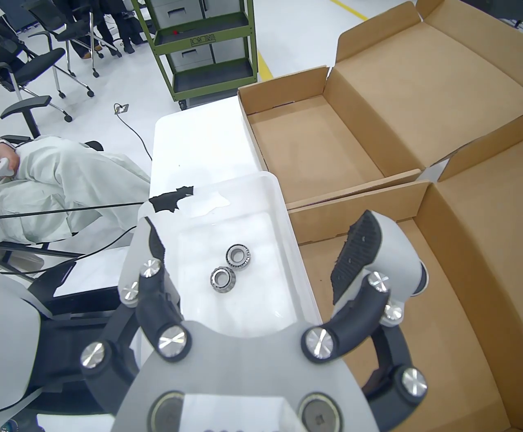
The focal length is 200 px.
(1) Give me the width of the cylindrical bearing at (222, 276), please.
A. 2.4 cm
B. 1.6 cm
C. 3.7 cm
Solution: C.
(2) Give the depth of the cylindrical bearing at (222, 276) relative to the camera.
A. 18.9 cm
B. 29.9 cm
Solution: B.
